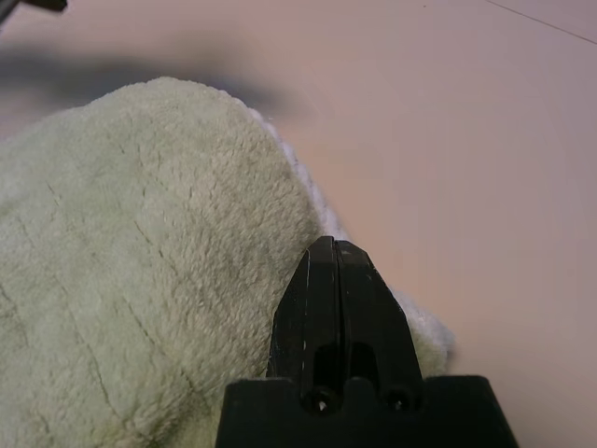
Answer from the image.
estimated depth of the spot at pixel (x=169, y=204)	11 cm
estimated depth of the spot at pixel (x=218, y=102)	14 cm
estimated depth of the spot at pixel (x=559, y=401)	11 cm
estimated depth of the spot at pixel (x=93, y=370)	9 cm
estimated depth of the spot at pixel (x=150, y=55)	22 cm
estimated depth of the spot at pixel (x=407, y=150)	18 cm
